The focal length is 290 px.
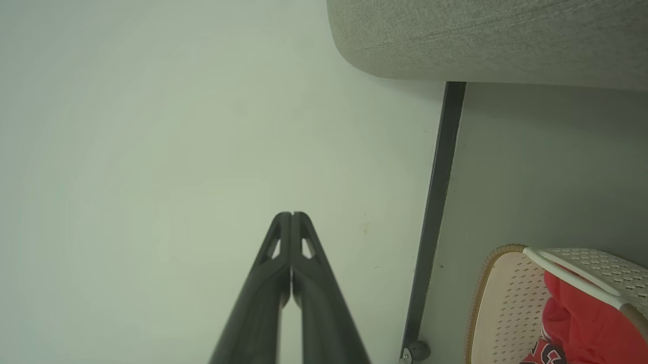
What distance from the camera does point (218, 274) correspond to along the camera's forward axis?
0.69 meters

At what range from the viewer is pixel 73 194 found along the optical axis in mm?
542

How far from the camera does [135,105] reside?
0.53m

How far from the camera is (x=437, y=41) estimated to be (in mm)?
249

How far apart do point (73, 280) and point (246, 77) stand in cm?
58.9

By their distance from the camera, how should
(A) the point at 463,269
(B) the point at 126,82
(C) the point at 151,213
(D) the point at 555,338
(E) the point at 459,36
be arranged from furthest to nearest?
(A) the point at 463,269, (C) the point at 151,213, (B) the point at 126,82, (D) the point at 555,338, (E) the point at 459,36

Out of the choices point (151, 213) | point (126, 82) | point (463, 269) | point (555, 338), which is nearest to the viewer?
point (555, 338)

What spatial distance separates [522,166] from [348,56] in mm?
363

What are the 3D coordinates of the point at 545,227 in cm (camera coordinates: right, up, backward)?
(37.5, -7.6, -50.3)

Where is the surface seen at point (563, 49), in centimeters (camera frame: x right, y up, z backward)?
(13.2, 7.3, -17.1)

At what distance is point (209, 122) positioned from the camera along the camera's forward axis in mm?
571

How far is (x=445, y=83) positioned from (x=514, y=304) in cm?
45.1

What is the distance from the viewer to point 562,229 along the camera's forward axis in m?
0.47

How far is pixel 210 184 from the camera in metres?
0.61

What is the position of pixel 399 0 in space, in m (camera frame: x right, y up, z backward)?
(0.063, 0.151, -0.261)

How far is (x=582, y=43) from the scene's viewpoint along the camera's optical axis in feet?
0.52

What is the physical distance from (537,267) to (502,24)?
0.40 m

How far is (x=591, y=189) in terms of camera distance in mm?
432

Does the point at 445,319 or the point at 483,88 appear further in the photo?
the point at 445,319

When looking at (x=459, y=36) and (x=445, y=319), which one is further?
(x=445, y=319)

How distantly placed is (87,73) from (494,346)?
84.2cm

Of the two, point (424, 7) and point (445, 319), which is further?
point (445, 319)

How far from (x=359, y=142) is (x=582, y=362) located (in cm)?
51.3
